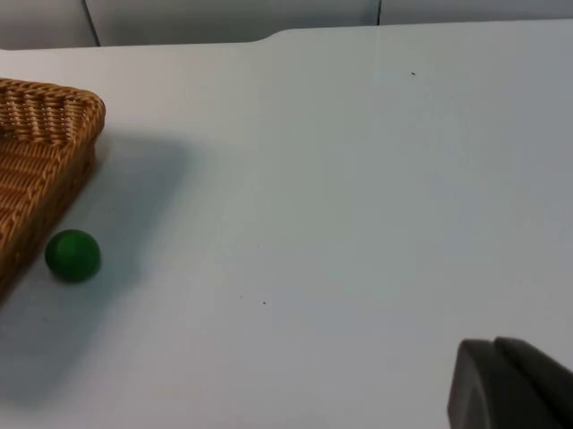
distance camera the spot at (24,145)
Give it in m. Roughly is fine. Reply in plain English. In camera coordinates, the spot at (24,145) has a depth of 0.59 meters.
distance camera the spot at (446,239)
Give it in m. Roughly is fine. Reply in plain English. In camera coordinates, the spot at (446,239) has a depth of 0.50 meters.
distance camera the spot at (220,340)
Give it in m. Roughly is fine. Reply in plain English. In camera coordinates, the spot at (220,340) has a depth of 0.44 meters.
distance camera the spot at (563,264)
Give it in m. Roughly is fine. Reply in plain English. In camera coordinates, the spot at (563,264) has a depth of 0.47 meters.
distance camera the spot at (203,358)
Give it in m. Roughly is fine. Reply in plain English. In camera coordinates, the spot at (203,358) has a depth of 0.43 meters.
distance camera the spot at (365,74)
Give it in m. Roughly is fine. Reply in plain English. In camera coordinates, the spot at (365,74) has a depth of 0.68 meters.
